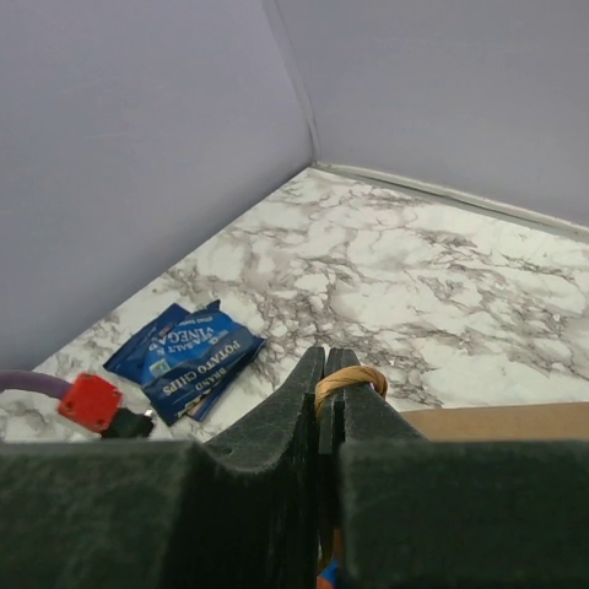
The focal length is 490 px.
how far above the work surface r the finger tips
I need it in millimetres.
To bring its tips level with the work surface, the hand must descend 347mm.
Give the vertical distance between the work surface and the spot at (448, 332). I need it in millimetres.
Relative to the work surface, the height of the spot at (448, 332) is 0mm.
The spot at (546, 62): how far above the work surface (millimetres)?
Relative to the work surface, the height of the spot at (546, 62) is 217mm.
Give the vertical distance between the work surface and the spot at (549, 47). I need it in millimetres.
The spot at (549, 47) is 234mm above the work surface.
